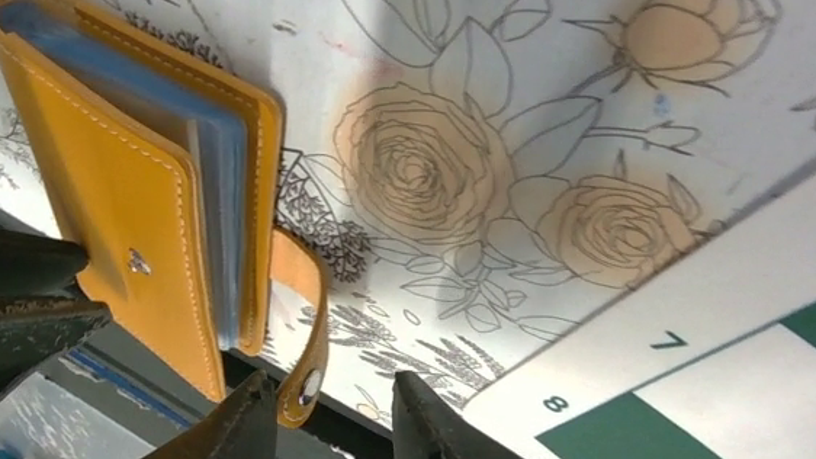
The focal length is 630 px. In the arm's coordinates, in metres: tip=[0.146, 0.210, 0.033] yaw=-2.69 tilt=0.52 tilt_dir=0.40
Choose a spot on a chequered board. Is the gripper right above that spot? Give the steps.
Chequered board: at (812, 405)
Going straight down, the gripper lands at: (390, 299)
Offset right in the picture ≈ 0.091 m
Offset up in the picture ≈ 0.019 m, ignoring height (the point only appears below the landing spot because of the viewpoint)
Picture right, in the arm's axes = (cos(yaw), sin(yaw)) = (cos(-2.69), sin(-2.69)) = (-0.900, -0.436)
Picture up, in the arm's axes = (-sin(yaw), cos(yaw)) = (0.436, -0.900)
Move = offset right × picture right + offset up × picture up = 0.091 × (-0.900, -0.436) + 0.019 × (0.436, -0.900) = (-0.074, -0.057) m
New position = tip + move = (0.146, 0.210) + (-0.074, -0.057) = (0.072, 0.153) m
Length of the move = √((-0.074)² + (-0.057)²) = 0.093 m
Lined up (within 0.02 m)? 0.093 ≥ 0.02, so no
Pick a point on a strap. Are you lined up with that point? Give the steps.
Strap: at (298, 267)
Going straight down, the gripper lands at: (390, 299)
Offset right in the picture ≈ -0.028 m
Offset up in the picture ≈ -0.001 m
Picture right, in the arm's axes = (cos(yaw), sin(yaw)) = (cos(-2.69), sin(-2.69)) = (-0.900, -0.436)
Picture up, in the arm's axes = (-sin(yaw), cos(yaw)) = (0.436, -0.900)
Move = offset right × picture right + offset up × picture up = -0.028 × (-0.900, -0.436) + (-0.001) × (0.436, -0.900) = (0.025, 0.013) m
New position = tip + move = (0.146, 0.210) + (0.025, 0.013) = (0.171, 0.223) m
Length of the move = √(0.025² + 0.013²) = 0.028 m
Lined up (within 0.02 m)? 0.028 ≥ 0.02, so no
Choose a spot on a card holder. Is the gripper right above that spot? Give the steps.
Card holder: at (124, 179)
Going straight down, the gripper lands at: (390, 299)
Offset right in the picture ≈ -0.058 m
Offset up in the picture ≈ 0.035 m
Picture right, in the arm's axes = (cos(yaw), sin(yaw)) = (cos(-2.69), sin(-2.69)) = (-0.900, -0.436)
Picture up, in the arm's axes = (-sin(yaw), cos(yaw)) = (0.436, -0.900)
Move = offset right × picture right + offset up × picture up = -0.058 × (-0.900, -0.436) + 0.035 × (0.436, -0.900) = (0.067, -0.006) m
New position = tip + move = (0.146, 0.210) + (0.067, -0.006) = (0.213, 0.204) m
Length of the move = √(0.067² + (-0.006)²) = 0.067 m
Lined up (within 0.02 m)? 0.067 ≥ 0.02, so no
